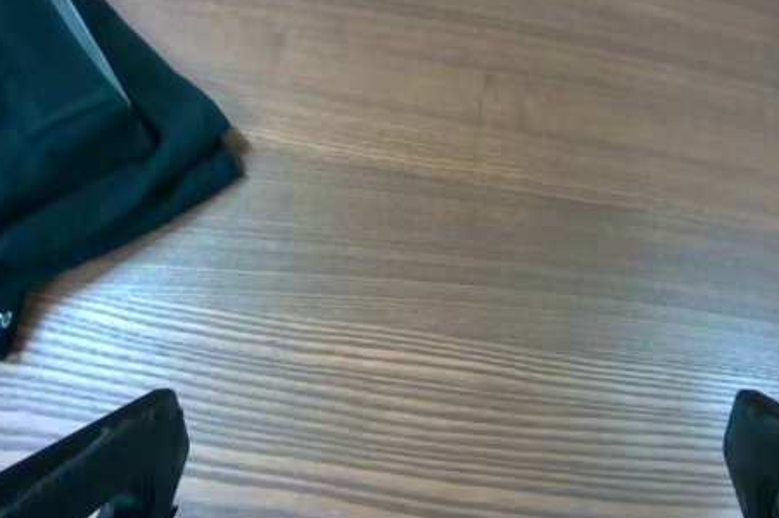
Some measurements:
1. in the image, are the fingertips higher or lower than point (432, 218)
Lower
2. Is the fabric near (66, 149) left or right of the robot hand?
Left
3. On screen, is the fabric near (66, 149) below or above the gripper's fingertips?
Above
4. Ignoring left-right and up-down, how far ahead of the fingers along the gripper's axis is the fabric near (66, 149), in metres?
Around 0.227 m
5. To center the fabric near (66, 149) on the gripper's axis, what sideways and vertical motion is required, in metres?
Left 0.222 m / down 0.029 m
